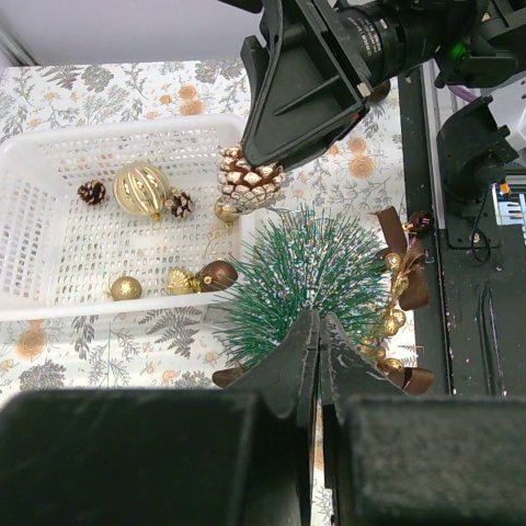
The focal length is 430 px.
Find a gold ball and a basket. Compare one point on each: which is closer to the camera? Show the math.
Gold ball: pixel (126, 287), depth ≈ 56.4 cm
Basket: pixel (50, 252), depth ≈ 62.8 cm
Comparison: 56.4 < 62.8
Closer to the camera: gold ball
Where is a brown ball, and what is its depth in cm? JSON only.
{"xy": [216, 276], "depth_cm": 55.1}
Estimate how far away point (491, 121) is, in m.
0.498
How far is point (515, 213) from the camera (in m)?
0.614
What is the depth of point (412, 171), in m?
0.653
